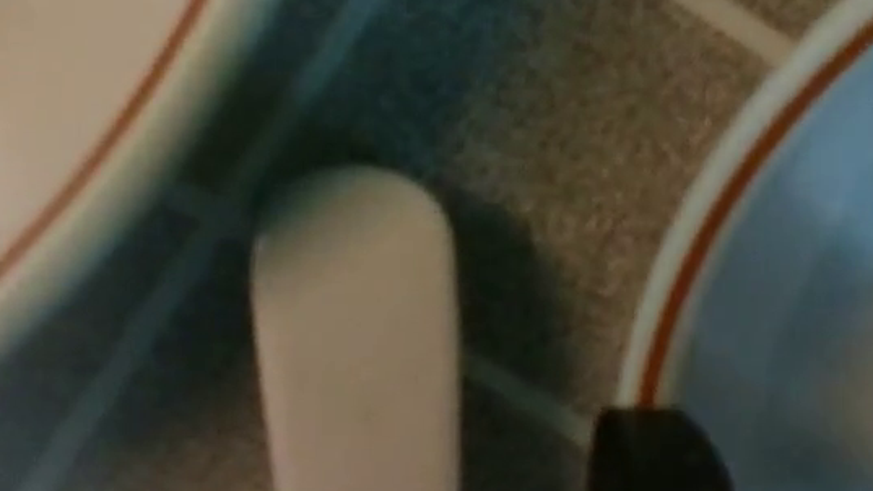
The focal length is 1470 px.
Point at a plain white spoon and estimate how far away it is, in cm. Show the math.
Pixel: (355, 291)
Edges: (270, 435), (457, 431)
Size in the image = √((457 - 270)² + (435 - 431)²) = 187 px
Actual size ≈ 1.6 cm
Depth = focal length × actual size / size in the image = 1470 × 1.6 / 187 = 12.6 cm
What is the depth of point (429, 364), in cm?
12.2
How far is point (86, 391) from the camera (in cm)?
13.5
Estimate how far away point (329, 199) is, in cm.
12.3
